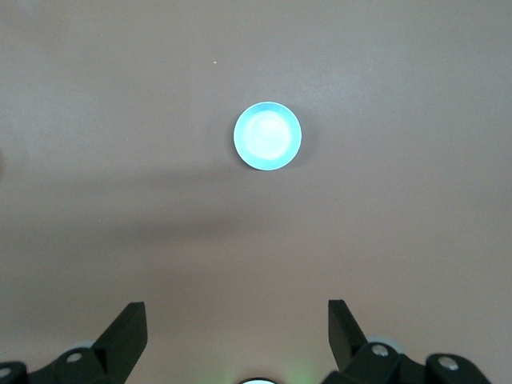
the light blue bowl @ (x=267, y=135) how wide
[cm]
12.3 cm.

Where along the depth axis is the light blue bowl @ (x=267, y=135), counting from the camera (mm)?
583 mm.

